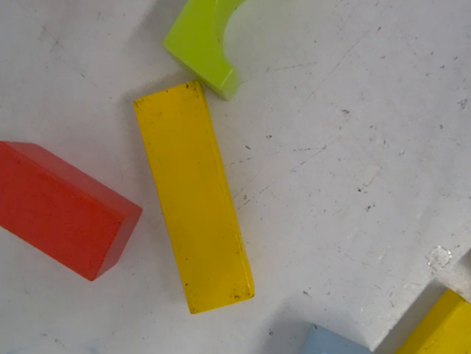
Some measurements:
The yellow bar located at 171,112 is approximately 29 mm in width.
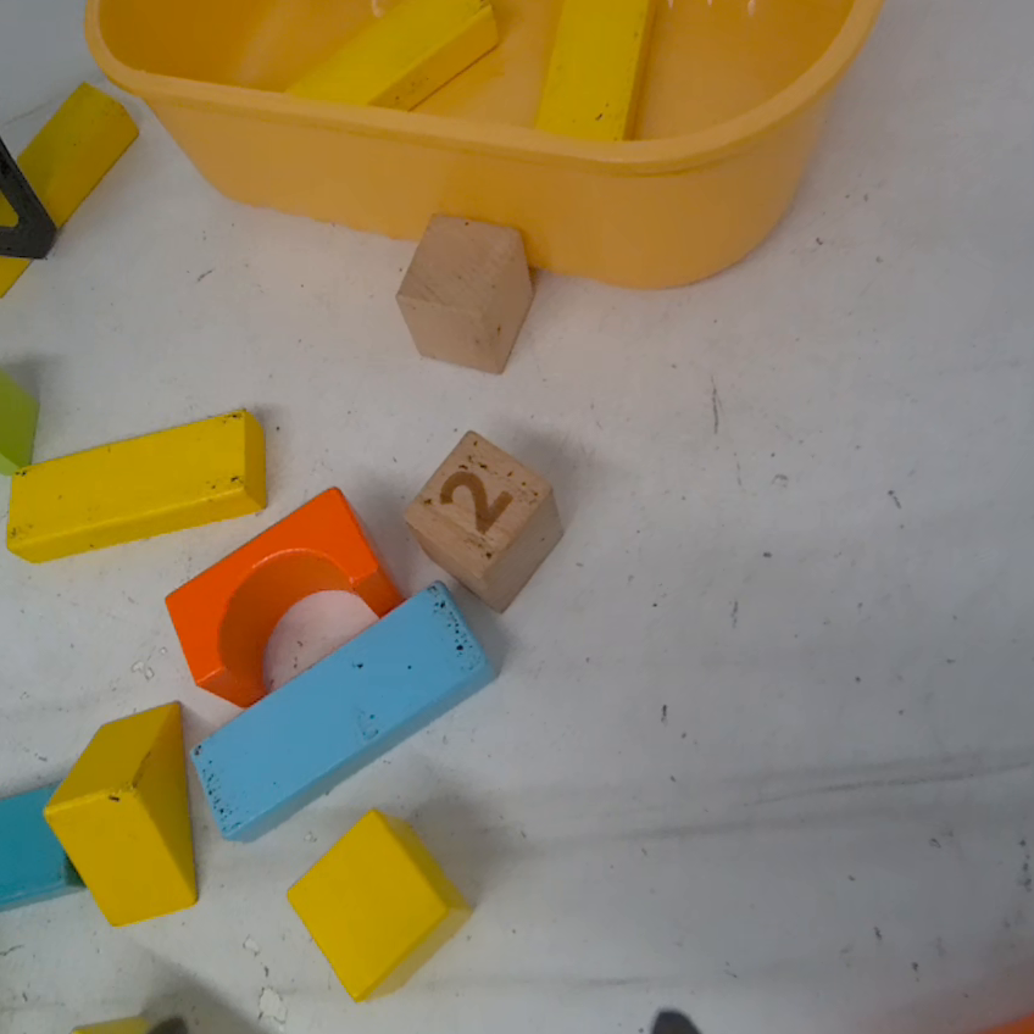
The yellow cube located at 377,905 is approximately 33 mm in width.
